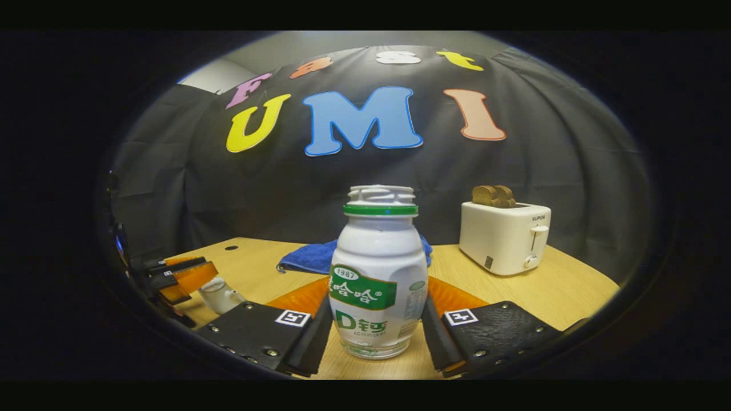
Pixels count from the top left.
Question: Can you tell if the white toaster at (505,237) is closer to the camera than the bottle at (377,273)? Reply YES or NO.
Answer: NO

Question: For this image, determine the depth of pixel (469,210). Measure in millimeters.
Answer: ~382 mm

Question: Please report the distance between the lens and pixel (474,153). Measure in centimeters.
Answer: ~40.9 cm

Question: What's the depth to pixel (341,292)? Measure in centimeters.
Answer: ~8.8 cm

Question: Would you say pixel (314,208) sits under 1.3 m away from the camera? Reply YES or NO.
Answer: YES

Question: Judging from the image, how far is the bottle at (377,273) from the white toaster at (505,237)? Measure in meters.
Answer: ~0.299 m

